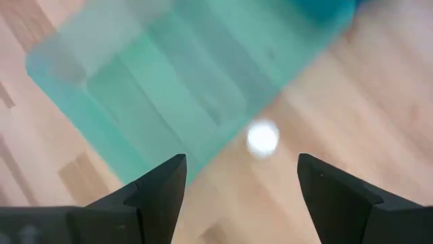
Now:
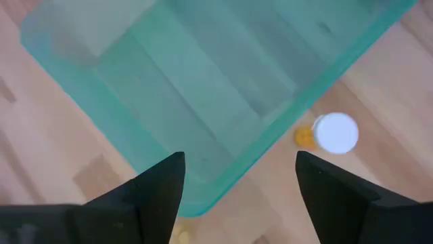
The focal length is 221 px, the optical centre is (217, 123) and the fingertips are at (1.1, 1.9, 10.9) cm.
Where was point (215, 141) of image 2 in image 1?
[181, 145]
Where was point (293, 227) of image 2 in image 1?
[238, 220]
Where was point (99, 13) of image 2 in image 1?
[93, 40]
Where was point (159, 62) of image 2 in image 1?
[139, 81]
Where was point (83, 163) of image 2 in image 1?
[68, 159]
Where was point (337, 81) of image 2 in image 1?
[279, 97]
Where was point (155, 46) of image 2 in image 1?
[138, 68]
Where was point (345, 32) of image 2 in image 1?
[287, 57]
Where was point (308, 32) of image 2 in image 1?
[258, 57]
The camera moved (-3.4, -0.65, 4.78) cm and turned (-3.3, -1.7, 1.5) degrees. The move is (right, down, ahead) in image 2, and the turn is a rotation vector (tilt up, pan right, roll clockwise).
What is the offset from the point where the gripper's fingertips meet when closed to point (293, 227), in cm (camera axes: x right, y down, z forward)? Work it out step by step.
In image 1: (238, 220)
Lens distortion: small
With the camera's turn undone = (238, 220) rotated by (3.3, 1.7, -1.5) degrees = (246, 205)
Parallax in x = 246 - 293 = -47 px
Pixels from centre = 246 - 217 = 29 px
Depth = (focal length * move right - pixels from centre * move ahead) / parallax = (221 * (-3.4) - 29 * 4.78) / (-47) = (-751.4 - 138.62) / (-47) = -890.02 / (-47) = 18.9 cm
Right of the camera = (x - centre x) * depth / focal length = (293 - 217) * 18.9 / 221 = 6.5 cm
Down from the camera = (y - centre y) * depth / focal length = (227 - 123) * 18.9 / 221 = 8.9 cm
Offset = (right, down, depth) - fingertips = (6.5, 8.9, 18.9) - (1.1, 1.9, 10.9) = (5.4, 7.0, 8.0) cm
Between the fingers? no
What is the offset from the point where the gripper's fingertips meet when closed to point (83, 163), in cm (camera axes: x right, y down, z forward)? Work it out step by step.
In image 1: (68, 159)
Lens distortion: small, but there's too little parallax to triangulate reliably
Depth by eye ~ 20.8 cm
Right of the camera ~ -12.8 cm
Down from the camera ~ 3.8 cm
Offset = (right, down, depth) - fingertips = (-12.8, 3.8, 20.8) - (1.1, 1.9, 10.9) = (-13.9, 1.9, 9.9) cm
Between the fingers? no
